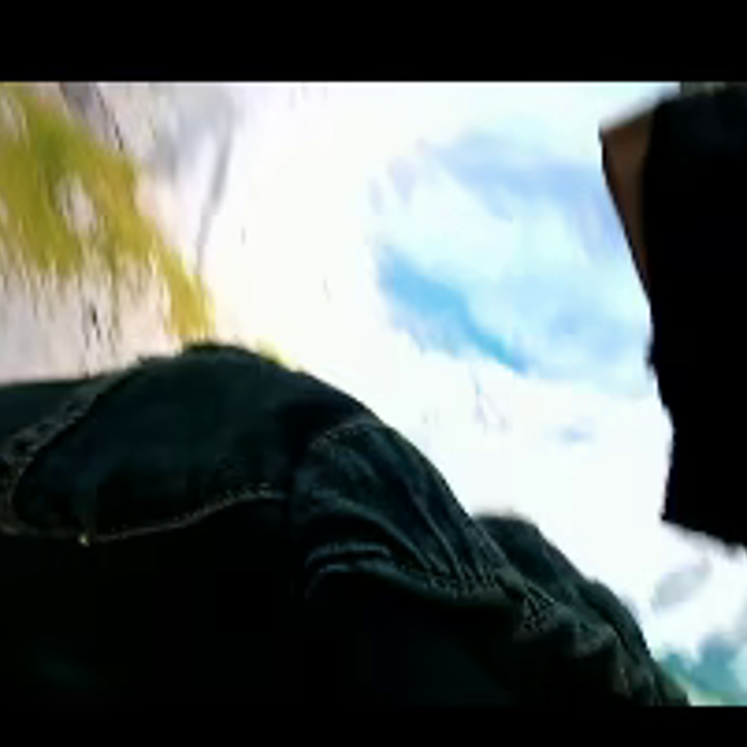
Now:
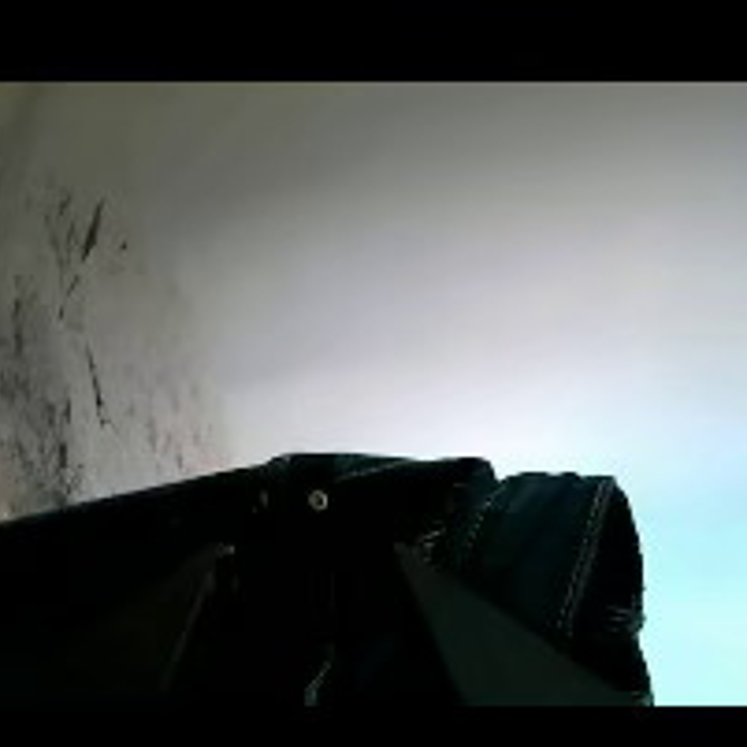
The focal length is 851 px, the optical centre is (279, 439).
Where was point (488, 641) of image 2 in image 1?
on the gripper
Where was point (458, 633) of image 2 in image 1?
on the gripper
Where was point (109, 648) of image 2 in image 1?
on the gripper
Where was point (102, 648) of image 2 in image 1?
on the gripper
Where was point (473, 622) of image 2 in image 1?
on the gripper
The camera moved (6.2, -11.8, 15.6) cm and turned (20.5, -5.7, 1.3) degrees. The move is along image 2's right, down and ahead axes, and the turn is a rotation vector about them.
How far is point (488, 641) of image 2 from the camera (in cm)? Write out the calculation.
Match in image 1: it moves with the camera, so can't triangulate
Depth ~ 14.6 cm
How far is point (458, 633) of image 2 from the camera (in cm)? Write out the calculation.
Match in image 1: it moves with the camera, so can't triangulate
Depth ~ 15.1 cm
